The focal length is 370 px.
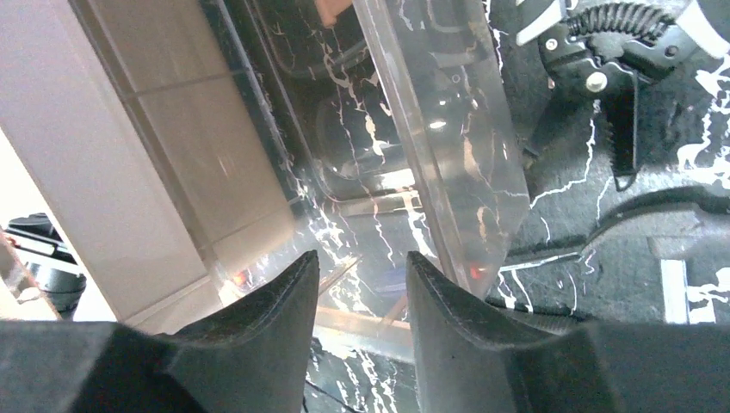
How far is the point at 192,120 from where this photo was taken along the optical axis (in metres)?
0.27

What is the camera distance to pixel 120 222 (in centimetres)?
19.4

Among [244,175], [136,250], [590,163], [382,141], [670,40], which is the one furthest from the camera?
[244,175]

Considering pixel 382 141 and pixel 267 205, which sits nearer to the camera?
pixel 382 141

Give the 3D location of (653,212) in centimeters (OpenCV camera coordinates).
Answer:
(12.3, 0.1, 15.8)

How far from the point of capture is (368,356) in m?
0.40

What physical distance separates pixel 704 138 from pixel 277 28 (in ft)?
0.85

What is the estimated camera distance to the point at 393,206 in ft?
0.90

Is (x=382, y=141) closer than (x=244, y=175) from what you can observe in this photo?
Yes

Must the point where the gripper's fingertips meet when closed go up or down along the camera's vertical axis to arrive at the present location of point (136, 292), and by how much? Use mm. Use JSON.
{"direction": "down", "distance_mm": 26}

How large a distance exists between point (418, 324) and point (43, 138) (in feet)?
0.63

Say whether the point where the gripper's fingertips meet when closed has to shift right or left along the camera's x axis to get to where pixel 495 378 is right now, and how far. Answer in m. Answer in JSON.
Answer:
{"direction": "right", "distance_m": 0.025}

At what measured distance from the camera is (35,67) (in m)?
0.18

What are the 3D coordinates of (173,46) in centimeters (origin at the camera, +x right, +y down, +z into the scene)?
(-13.5, -11.5, 26.0)

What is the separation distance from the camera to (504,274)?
235 mm

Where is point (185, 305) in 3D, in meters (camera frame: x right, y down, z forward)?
(-0.101, 0.053, 0.207)

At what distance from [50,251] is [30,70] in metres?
0.30

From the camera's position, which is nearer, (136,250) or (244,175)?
(136,250)

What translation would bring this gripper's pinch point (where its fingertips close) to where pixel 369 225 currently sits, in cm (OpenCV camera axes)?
(1.1, -0.5, 15.3)

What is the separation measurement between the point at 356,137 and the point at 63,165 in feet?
0.56

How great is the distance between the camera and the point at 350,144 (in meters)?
0.28

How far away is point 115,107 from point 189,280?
104 millimetres

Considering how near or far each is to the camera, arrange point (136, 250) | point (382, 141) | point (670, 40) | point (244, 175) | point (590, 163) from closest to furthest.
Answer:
point (670, 40), point (590, 163), point (136, 250), point (382, 141), point (244, 175)

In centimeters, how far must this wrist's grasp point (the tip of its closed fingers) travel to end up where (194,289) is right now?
11.4

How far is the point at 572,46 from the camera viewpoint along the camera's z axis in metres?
0.15

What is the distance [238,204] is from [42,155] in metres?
0.13

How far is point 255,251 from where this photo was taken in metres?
0.30
